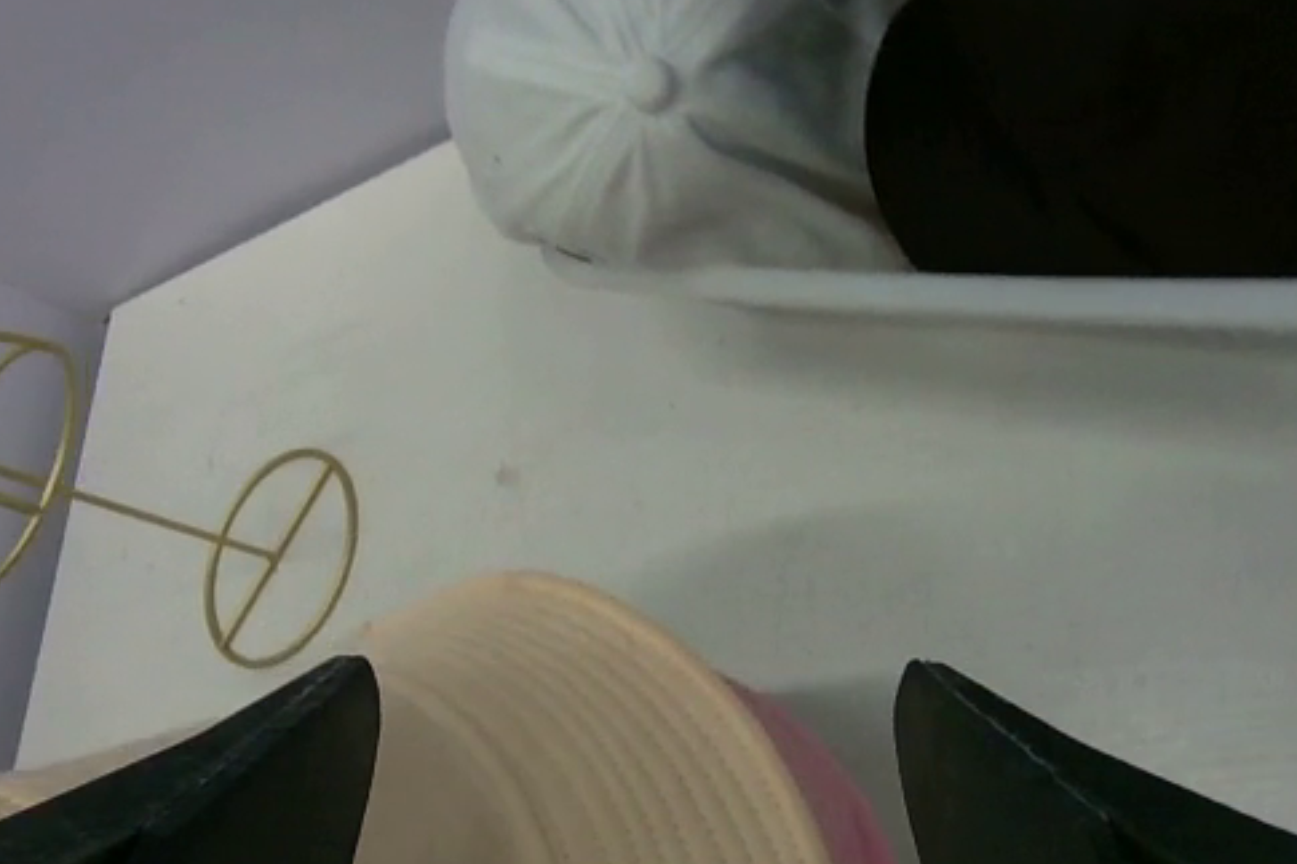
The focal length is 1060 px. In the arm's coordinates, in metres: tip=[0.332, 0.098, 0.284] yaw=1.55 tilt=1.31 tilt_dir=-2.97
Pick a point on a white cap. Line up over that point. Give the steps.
White cap: at (661, 54)
Where the gripper would land: (1081, 834)
Gap right in the picture ≈ -0.056 m
Gap up in the picture ≈ 0.232 m
Picture right, in the arm's axes = (cos(yaw), sin(yaw)) = (cos(1.55), sin(1.55)) = (0.021, 1.000)
Picture up, in the arm's axes = (-sin(yaw), cos(yaw)) = (-1.000, 0.021)
Move = gap right × picture right + gap up × picture up = -0.056 × (0.021, 1.000) + 0.232 × (-1.000, 0.021) = (-0.233, -0.051) m
New position = tip + move = (0.332, 0.098) + (-0.233, -0.051) = (0.099, 0.047) m
Distance to move = √((-0.233)² + (-0.051)²) = 0.239 m
Lined up before the move (within 0.02 m)? 0.239 ≥ 0.02, so no
